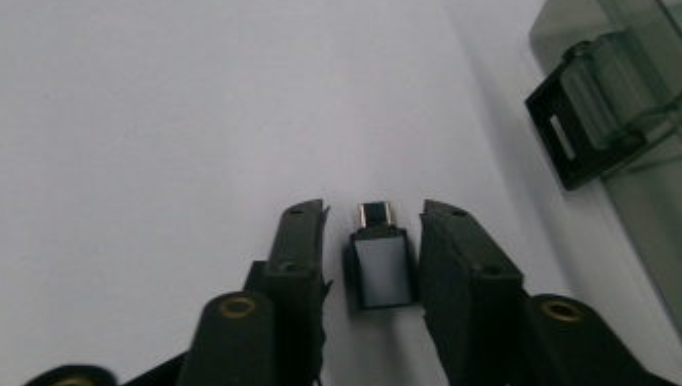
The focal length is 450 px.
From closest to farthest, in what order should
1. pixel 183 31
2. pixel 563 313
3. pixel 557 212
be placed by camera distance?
1. pixel 563 313
2. pixel 557 212
3. pixel 183 31

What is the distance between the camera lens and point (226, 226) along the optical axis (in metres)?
0.115

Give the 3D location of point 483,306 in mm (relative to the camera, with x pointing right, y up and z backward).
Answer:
(21, -17, -66)

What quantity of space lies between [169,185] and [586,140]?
0.105 meters

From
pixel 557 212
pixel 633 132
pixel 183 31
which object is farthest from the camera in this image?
pixel 183 31

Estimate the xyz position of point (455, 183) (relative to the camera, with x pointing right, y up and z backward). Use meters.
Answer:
(0.030, 0.002, -0.120)

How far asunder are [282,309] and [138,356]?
0.056m

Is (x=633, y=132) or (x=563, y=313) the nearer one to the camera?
(x=563, y=313)

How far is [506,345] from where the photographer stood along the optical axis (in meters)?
0.067

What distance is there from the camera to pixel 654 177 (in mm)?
97

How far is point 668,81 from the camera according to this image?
0.286 ft

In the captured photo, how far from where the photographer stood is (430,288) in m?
0.084

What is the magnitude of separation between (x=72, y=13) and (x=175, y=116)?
0.055 meters

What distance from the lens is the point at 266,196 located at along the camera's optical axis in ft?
0.389

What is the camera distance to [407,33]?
0.451 feet

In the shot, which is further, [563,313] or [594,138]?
[594,138]

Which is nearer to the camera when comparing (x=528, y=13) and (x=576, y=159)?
(x=576, y=159)

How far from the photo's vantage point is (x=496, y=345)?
67 millimetres

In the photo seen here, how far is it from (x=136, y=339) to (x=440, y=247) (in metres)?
0.077

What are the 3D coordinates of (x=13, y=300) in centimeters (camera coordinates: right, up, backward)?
(-8.3, -2.7, -10.9)

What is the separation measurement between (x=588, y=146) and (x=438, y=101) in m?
0.041

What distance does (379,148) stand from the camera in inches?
4.85

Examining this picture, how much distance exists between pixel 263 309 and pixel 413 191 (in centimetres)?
6.5
